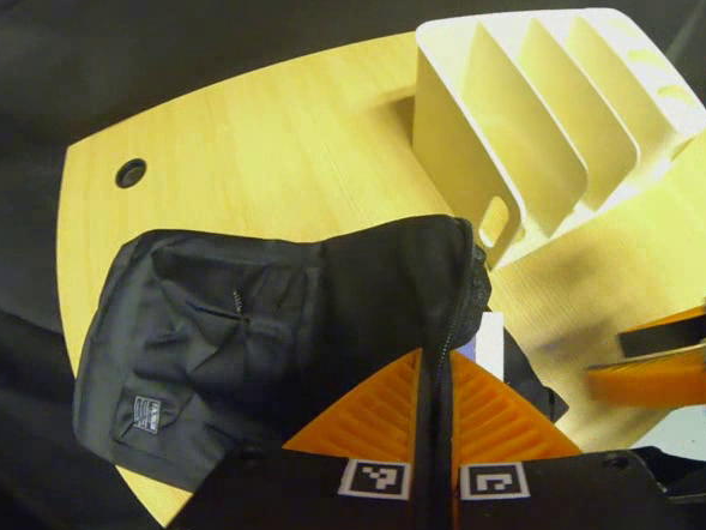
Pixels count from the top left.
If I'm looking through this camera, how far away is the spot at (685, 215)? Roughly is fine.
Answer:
Somewhere near 41 cm.
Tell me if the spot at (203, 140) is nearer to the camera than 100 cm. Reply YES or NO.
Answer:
YES.
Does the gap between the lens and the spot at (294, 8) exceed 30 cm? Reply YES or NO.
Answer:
YES.
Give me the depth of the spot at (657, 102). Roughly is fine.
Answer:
The camera is 32 cm from the spot at (657, 102).
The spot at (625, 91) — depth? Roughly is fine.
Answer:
It's roughly 35 cm from the lens.
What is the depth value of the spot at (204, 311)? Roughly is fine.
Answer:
The depth is 35 cm.
